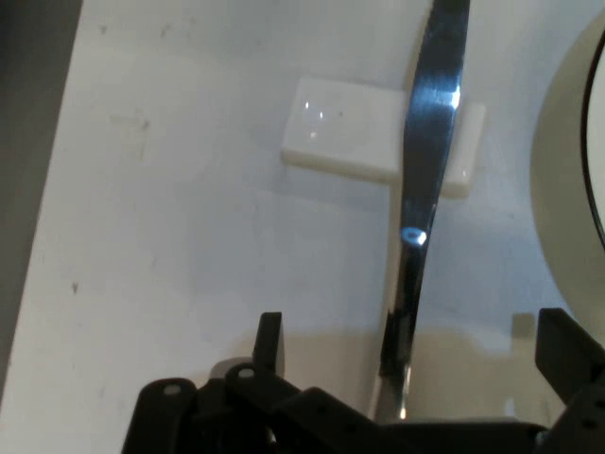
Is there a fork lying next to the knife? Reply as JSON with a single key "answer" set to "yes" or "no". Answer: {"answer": "no"}
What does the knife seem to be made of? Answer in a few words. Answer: Shiny polished metal
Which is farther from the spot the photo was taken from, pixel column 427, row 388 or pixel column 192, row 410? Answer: pixel column 427, row 388
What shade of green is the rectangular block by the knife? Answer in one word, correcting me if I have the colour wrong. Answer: White
